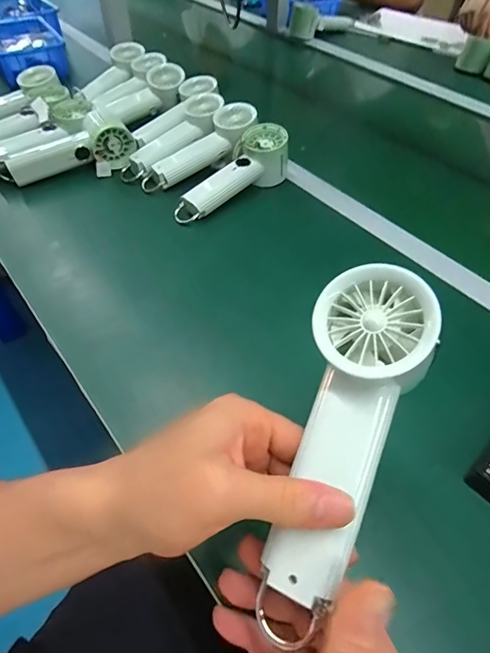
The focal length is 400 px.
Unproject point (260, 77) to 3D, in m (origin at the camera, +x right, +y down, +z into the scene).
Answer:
(0.045, -0.731, 1.172)

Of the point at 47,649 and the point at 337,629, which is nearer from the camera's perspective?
the point at 337,629

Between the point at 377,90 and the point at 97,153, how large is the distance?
81.9cm

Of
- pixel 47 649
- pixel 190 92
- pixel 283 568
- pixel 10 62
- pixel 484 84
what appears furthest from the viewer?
pixel 484 84

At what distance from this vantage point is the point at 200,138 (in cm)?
60.6

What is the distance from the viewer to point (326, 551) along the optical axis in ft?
0.64

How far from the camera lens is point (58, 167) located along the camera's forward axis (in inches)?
23.01

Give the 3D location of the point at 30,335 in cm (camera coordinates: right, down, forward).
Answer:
(-73.2, 3.1, 137.0)

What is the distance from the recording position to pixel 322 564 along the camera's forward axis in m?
0.19

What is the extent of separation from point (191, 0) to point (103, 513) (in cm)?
180.1

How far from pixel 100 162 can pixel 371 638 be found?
0.62 metres

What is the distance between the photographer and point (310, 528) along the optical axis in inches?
7.54

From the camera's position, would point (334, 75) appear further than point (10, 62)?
Yes

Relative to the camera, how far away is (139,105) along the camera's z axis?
0.70 meters

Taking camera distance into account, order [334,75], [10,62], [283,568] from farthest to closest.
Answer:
[334,75] → [10,62] → [283,568]

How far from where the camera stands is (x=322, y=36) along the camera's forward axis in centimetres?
102.5

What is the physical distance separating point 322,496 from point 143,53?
873mm

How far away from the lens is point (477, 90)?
941 millimetres

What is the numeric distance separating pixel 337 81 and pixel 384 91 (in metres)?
0.13

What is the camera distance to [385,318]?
8.22 inches

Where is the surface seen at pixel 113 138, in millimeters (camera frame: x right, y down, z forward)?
(-193, -276, 586)

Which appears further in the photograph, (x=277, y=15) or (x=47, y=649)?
(x=277, y=15)
